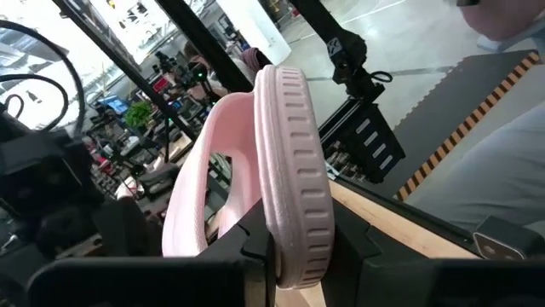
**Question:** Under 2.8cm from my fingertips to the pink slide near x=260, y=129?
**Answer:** No

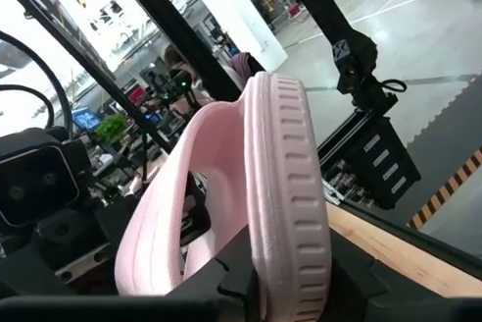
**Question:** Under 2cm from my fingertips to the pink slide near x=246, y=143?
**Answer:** No

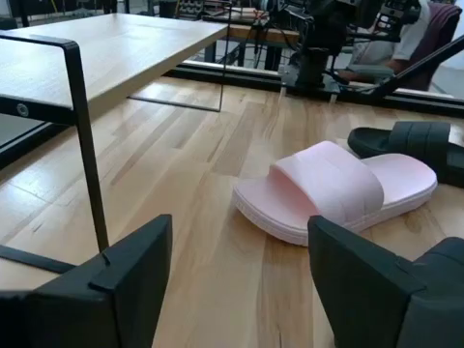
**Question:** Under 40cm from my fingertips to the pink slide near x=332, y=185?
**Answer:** Yes

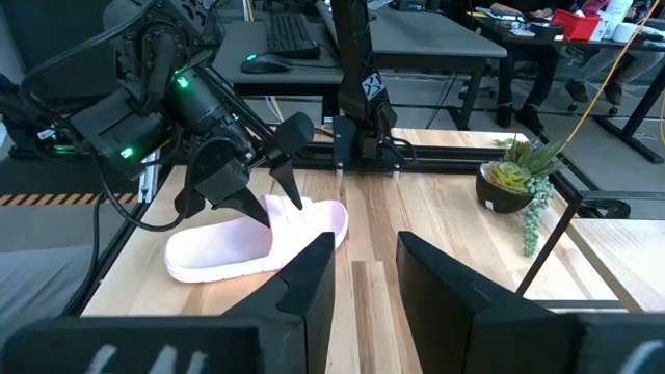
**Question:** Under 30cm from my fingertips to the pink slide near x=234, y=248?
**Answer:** No

